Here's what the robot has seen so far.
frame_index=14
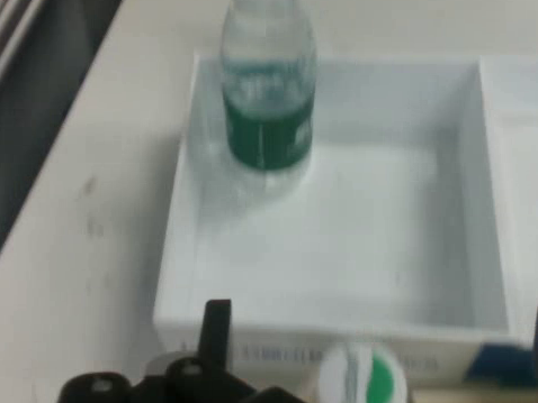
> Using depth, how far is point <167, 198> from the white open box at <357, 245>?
around 14.6 cm
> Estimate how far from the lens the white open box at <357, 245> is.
around 47.8 cm
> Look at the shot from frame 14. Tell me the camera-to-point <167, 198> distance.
around 50.9 cm
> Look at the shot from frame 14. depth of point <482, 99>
around 44.7 cm
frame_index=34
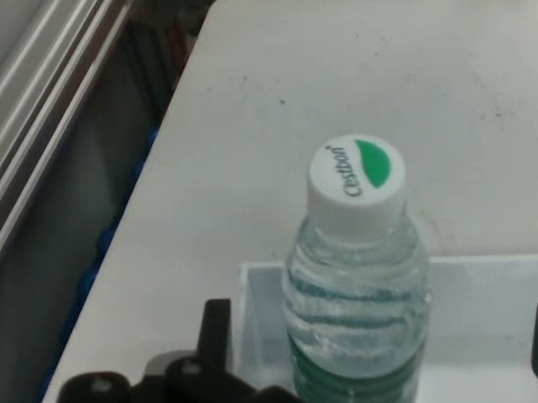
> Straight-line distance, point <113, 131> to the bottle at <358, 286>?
around 70.9 cm
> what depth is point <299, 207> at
around 45.6 cm
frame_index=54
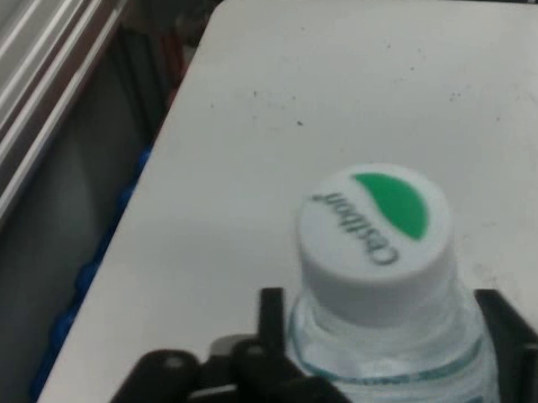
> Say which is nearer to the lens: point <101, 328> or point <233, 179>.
point <101, 328>
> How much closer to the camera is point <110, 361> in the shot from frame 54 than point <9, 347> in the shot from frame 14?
11.5 cm
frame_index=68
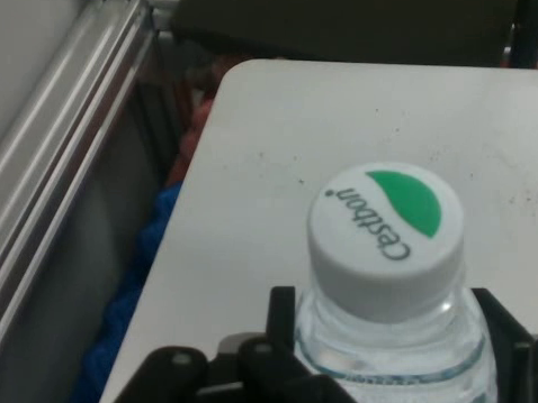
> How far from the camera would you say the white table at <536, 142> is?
around 49.8 cm
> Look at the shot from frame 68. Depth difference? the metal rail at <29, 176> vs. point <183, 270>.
around 14.1 cm
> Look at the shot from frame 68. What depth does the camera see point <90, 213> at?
around 81.4 cm
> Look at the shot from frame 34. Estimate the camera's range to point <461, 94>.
around 50.2 cm
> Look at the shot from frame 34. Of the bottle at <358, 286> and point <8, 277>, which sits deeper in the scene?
point <8, 277>
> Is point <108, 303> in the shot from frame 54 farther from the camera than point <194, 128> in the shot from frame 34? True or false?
false
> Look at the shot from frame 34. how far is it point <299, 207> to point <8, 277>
around 38.0 cm
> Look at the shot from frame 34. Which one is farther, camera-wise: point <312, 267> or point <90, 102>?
point <90, 102>
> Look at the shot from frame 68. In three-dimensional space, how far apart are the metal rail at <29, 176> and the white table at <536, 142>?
around 41.9 cm
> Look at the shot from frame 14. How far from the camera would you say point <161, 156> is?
around 52.9 cm
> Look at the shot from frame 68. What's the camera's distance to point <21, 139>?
around 63.1 cm
